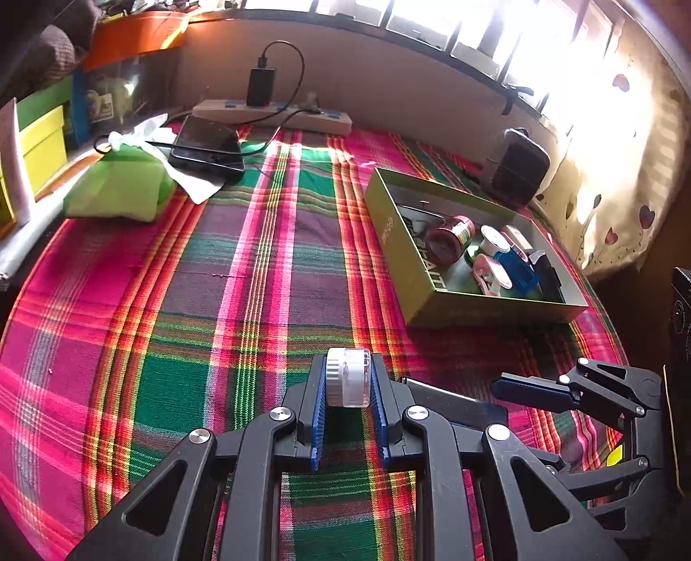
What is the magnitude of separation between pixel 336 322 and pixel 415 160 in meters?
0.354

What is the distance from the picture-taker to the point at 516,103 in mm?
397

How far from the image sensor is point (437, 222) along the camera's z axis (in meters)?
0.219

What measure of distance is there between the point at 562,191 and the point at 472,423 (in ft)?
2.337

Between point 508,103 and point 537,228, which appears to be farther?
point 508,103

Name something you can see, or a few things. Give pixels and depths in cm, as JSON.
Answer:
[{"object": "green box", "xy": [436, 302], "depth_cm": 14.3}, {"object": "small white-capped jar", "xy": [348, 378], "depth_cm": 10.8}]

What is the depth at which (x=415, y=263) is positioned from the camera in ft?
0.501

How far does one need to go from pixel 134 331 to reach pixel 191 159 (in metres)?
0.152

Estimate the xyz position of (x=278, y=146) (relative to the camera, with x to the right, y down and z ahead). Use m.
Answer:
(-0.082, -0.183, 0.287)

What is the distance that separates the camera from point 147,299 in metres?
0.125

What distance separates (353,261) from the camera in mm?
188

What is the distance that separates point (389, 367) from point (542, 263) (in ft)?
0.736

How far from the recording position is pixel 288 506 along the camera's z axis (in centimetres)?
8.6

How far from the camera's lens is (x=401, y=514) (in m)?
0.092

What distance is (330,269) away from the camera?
0.177 meters

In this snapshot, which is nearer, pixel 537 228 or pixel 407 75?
pixel 537 228

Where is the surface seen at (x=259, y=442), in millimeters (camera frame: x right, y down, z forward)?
(-24, 42, 65)

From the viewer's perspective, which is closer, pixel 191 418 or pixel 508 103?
pixel 191 418
